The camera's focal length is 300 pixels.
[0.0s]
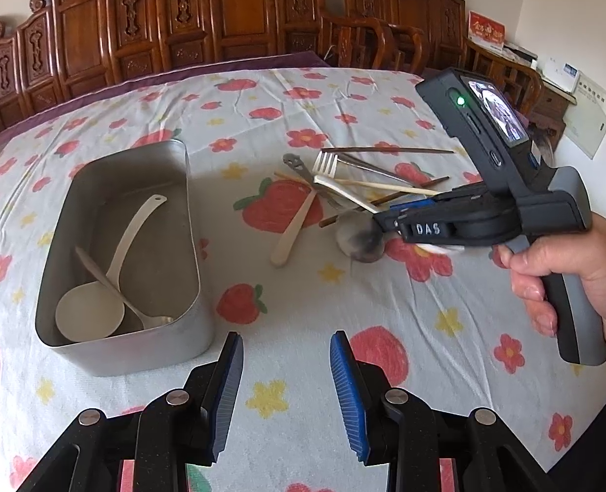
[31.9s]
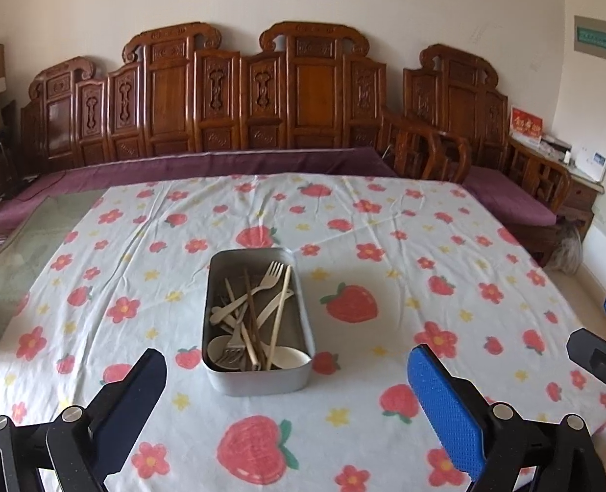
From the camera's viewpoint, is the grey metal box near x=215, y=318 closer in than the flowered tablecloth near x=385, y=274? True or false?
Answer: true
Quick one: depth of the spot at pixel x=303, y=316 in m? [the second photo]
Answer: about 0.362 m
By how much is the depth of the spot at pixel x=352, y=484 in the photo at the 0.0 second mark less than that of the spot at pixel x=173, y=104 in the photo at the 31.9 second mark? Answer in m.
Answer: 1.121 m
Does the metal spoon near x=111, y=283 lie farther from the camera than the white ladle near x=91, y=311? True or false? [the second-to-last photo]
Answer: true
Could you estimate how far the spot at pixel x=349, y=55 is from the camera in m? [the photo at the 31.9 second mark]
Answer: about 1.237 m
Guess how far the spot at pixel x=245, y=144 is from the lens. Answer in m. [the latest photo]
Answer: about 1.375 m
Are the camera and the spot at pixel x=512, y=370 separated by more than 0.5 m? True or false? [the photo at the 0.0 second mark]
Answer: false
